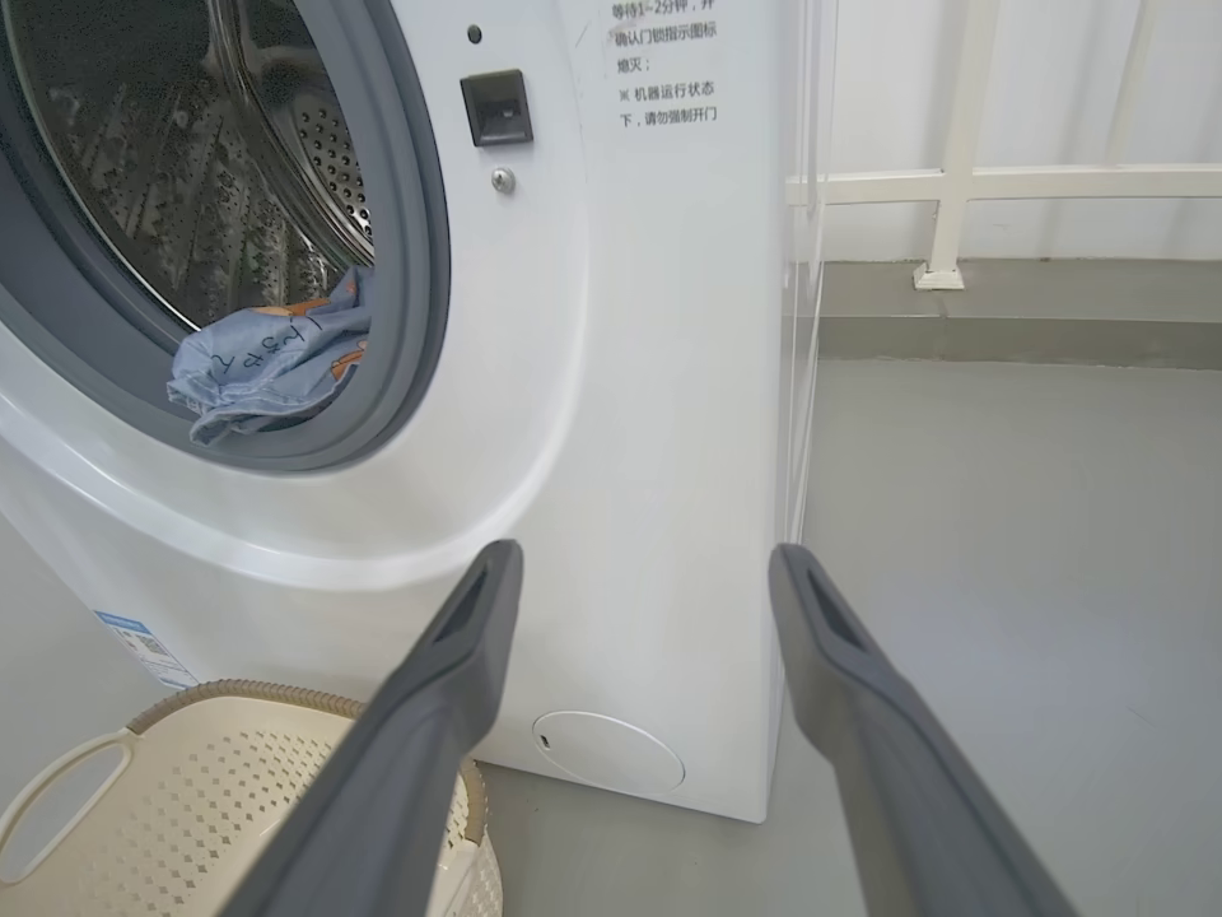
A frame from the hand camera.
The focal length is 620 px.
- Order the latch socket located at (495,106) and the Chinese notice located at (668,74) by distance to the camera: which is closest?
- The Chinese notice is nearer the lens.
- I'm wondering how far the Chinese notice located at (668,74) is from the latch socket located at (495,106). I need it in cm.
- About 6.7 cm.
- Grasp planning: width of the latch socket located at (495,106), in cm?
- roughly 2.1 cm
